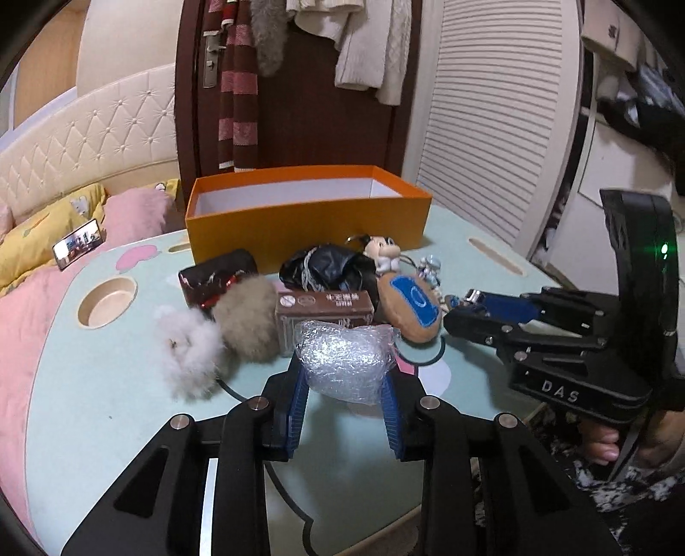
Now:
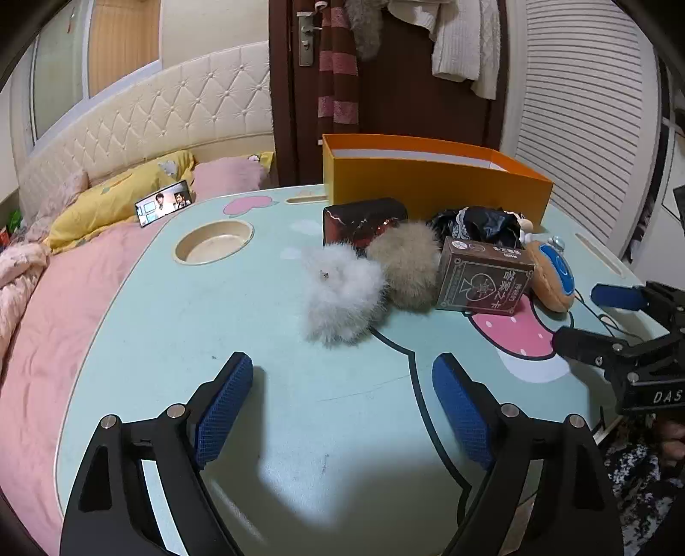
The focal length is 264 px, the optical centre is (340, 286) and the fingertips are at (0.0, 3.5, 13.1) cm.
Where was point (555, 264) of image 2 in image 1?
[410, 297]
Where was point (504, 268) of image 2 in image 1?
[336, 318]
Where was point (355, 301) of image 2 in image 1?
[195, 366]
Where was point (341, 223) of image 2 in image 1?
[189, 287]
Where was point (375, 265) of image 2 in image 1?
[214, 329]
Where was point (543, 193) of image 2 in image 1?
[420, 210]
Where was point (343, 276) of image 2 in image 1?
[189, 341]
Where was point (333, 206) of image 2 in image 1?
[191, 266]
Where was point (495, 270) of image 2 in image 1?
[327, 320]
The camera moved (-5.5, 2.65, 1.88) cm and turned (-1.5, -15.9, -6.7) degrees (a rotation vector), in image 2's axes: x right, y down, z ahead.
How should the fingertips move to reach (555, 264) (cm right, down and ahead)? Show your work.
Same point in image 1: (410, 297)
Lens distortion: too large to triangulate
Depth ≈ 13.3 cm
Right of the camera ≈ 14.5 cm
Down from the camera ≈ -1.5 cm
Offset = (right, down, depth) - fingertips = (14.5, -1.5, 13.3) - (0.0, 3.5, 13.1) = (14.5, -5.0, 0.2) cm
Is that point where the fingertips would close? no
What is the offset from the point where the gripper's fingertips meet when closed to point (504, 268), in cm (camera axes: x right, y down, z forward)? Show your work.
Same point in image 1: (336, 318)
Lens distortion: too large to triangulate
Depth ≈ 12.7 cm
Right of the camera ≈ 9.2 cm
Down from the camera ≈ -1.0 cm
Offset = (right, down, depth) - fingertips = (9.2, -1.0, 12.7) - (0.0, 3.5, 13.1) = (9.2, -4.5, -0.4) cm
Is that point where the fingertips would close? no
